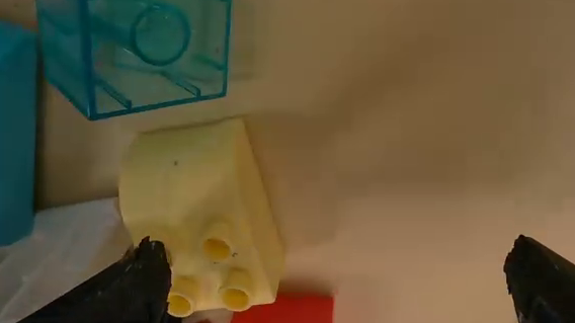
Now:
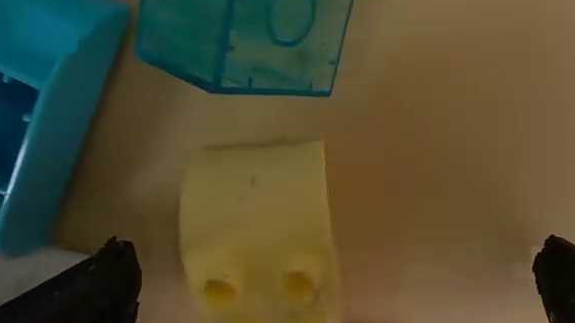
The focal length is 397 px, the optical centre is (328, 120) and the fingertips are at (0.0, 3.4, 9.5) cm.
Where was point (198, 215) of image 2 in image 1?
[135, 199]
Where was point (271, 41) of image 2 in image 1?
[148, 63]
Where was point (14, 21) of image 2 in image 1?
out of view
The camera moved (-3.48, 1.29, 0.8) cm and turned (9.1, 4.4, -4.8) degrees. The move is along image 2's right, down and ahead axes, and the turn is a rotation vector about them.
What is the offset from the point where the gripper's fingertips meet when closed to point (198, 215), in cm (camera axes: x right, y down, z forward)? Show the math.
In image 1: (135, 199)
Lens distortion: small
Without the rotation = (135, 199) rotated by (-9.1, -4.4, 4.8) degrees = (77, 253)
Shift in x = 77 - 198 = -121 px
Pixels from centre = 77 - 328 = -251 px
Depth = (focal length × move right - pixels from centre × move ahead) / shift = (397 × (-3.48) - (-251) × 0.8) / (-121) = (-1381.56 - (-200.8)) / (-121) = -1180.76 / (-121) = 9.8 cm
Right of the camera = (x - centre x) × depth / focal length = (198 - 328) × 9.8 / 397 = -3.2 cm
Down from the camera = (y - centre y) × depth / focal length = (215 - 120) × 9.8 / 397 = 2.3 cm
From the fingertips = (right, down, depth) - fingertips = (-3.2, 2.3, 9.8) - (0.0, 3.4, 9.5) = (-3.2, -1.1, 0.3) cm
If I closed now, would that point be between the fingertips? maybe
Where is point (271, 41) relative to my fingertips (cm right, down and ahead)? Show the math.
In image 1: (148, 63)
Lens distortion: small
Without the rotation = (148, 63) rotated by (-9.1, -4.4, 4.8) degrees = (116, 109)
Shift in x = 116 - 271 = -155 px
Pixels from centre = 116 - 328 = -212 px
Depth = (focal length × move right - pixels from centre × move ahead) / shift = (397 × (-3.48) - (-212) × 0.8) / (-155) = (-1381.56 - (-169.6)) / (-155) = -1211.96 / (-155) = 7.8 cm
Right of the camera = (x - centre x) × depth / focal length = (271 - 328) × 7.8 / 397 = -1.1 cm
Down from the camera = (y - centre y) × depth / focal length = (41 - 120) × 7.8 / 397 = -1.6 cm
From the fingertips = (right, down, depth) - fingertips = (-1.1, -1.6, 7.8) - (0.0, 3.4, 9.5) = (-1.1, -5.0, -1.7) cm
If I closed now, would that point be between the fingertips? no
